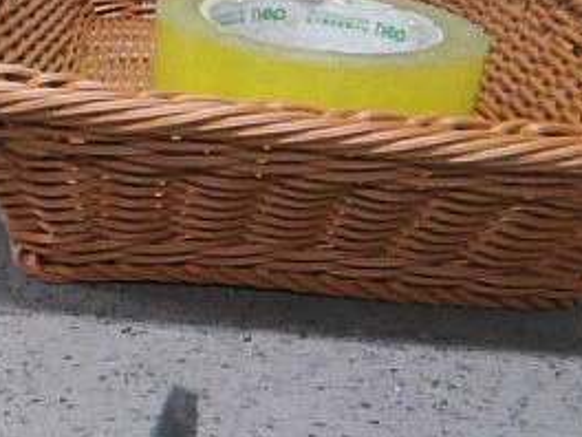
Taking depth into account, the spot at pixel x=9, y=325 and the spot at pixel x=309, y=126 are 0.098 m apart.
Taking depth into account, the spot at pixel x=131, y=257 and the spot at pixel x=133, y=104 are 0.060 m apart.
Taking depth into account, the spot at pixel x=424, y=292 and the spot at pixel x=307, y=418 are 0.073 m apart.
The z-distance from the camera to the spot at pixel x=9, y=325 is 0.289 m.
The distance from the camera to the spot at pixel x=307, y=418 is 0.268 m.
